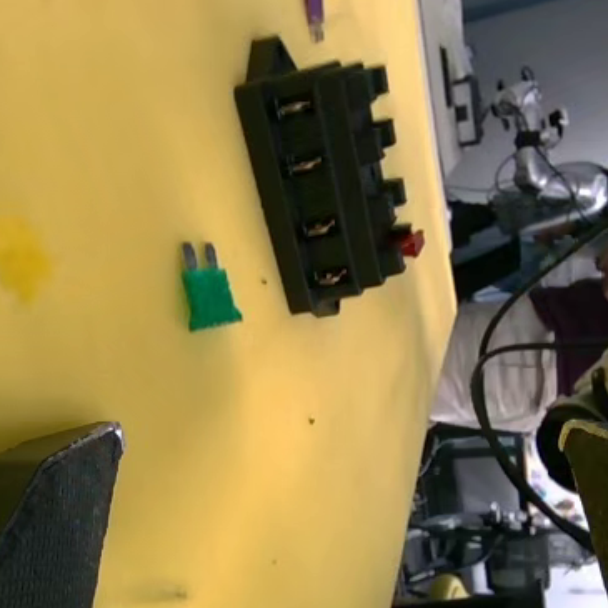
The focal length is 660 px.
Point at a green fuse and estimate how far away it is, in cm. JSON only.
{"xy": [209, 295], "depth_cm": 14.1}
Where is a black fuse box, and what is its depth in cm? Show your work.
Pixel: (317, 144)
Opposite edges: (306, 69), (361, 291)
Span in the image = sqrt((361 - 306)**2 + (291 - 69)**2) = 229 px
Actual span ~ 6.2 cm
Depth = focal length * actual span / span in the image = 660 * 6.2 / 229 = 17.9 cm
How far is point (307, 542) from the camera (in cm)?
18.3
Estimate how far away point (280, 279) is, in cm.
19.1
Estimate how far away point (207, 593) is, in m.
0.13
